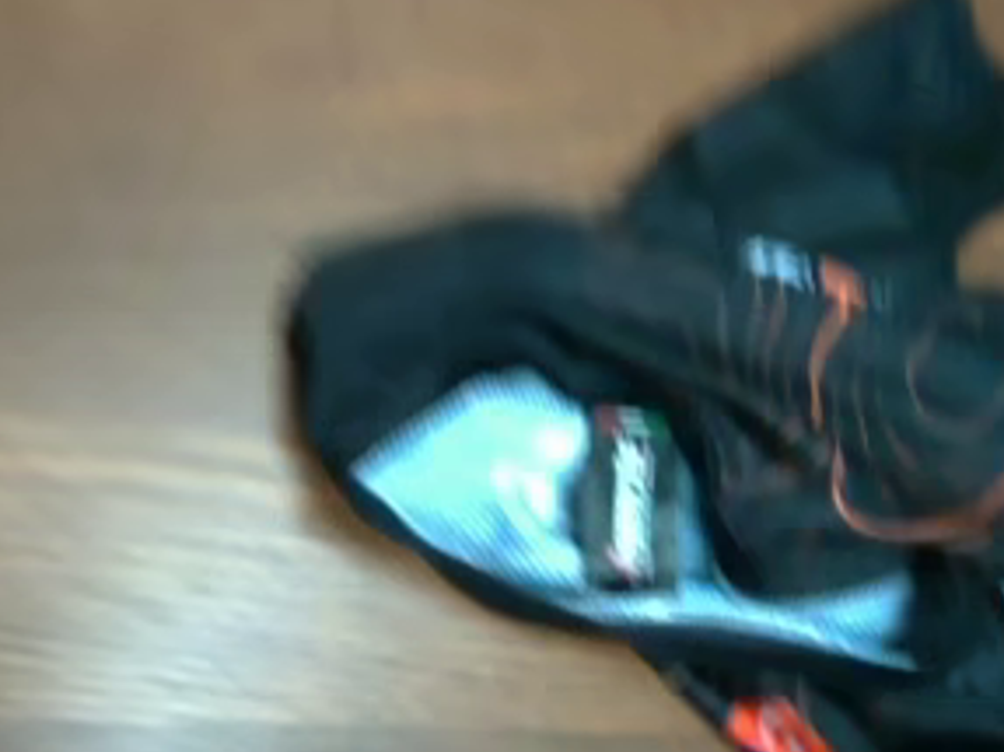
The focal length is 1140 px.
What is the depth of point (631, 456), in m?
0.32
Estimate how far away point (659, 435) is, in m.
0.32
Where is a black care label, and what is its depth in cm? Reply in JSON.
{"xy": [631, 473], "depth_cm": 31.9}
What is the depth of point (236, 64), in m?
0.32
